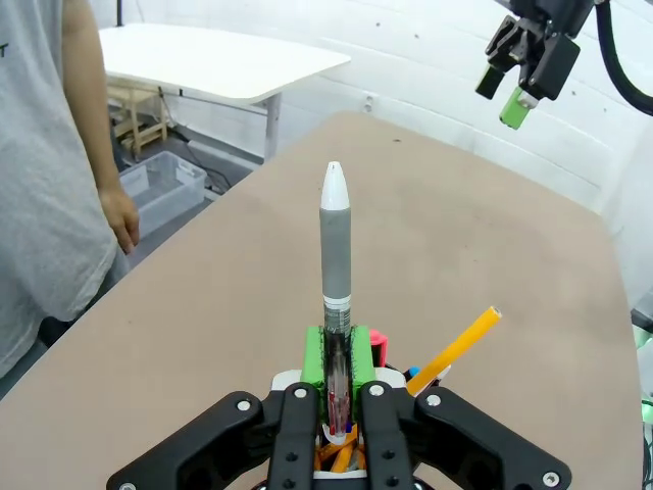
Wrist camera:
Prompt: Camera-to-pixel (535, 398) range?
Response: 0.293 meters

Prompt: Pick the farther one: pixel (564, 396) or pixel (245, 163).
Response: Pixel (245, 163)

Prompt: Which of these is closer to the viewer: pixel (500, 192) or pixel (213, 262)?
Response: Pixel (213, 262)

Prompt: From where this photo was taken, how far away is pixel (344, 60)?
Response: 1.017 meters

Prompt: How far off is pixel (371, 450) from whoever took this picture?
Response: 0.078 meters

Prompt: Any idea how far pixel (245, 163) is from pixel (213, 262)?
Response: 1.744 meters

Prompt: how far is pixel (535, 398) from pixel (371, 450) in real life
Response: 0.301 meters

